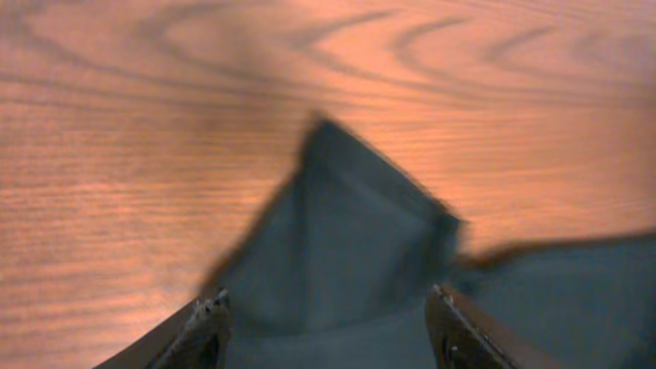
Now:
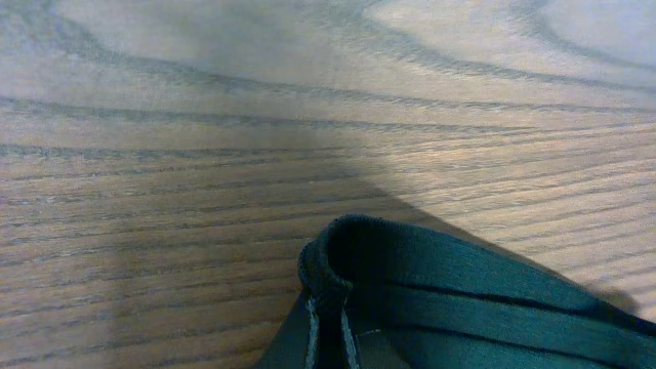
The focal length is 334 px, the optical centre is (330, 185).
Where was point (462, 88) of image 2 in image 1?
[362, 86]
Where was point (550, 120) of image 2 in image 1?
[407, 105]
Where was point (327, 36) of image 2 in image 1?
[295, 56]
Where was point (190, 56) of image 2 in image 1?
[229, 63]
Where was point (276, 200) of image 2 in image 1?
[267, 131]
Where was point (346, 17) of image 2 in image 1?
[305, 46]
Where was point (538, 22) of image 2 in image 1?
[410, 53]
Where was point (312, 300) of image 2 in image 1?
on the gripper
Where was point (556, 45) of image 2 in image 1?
[418, 66]
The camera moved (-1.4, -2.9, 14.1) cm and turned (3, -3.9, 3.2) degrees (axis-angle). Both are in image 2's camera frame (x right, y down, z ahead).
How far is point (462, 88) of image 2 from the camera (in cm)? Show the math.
Match in image 1: (362, 86)
Lens distortion: small
With the camera's turn undone = (362, 86) rotated by (-3, 3.9, -3.2) degrees = (379, 102)
Parallax in x = 379 − 462 = -83 px
Pixels from centre = 379 − 330 = 49 px
Depth = (focal length × move right − pixels from centre × move ahead) / parallax = (334 × (-1.4) − 49 × 14.1) / (-83) = (-467.6 − 690.9) / (-83) = -1158.5 / (-83) = 14.0 cm
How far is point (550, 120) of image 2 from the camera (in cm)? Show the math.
Match in image 1: (407, 105)
Lens distortion: small
With the camera's turn undone = (407, 105) rotated by (-3, 3.9, -3.2) degrees = (426, 117)
Parallax in x = 426 − 550 = -124 px
Pixels from centre = 426 − 330 = 96 px
Depth = (focal length × move right − pixels from centre × move ahead) / parallax = (334 × (-1.4) − 96 × 14.1) / (-124) = (-467.6 − 1353.6) / (-124) = -1821.2 / (-124) = 14.7 cm
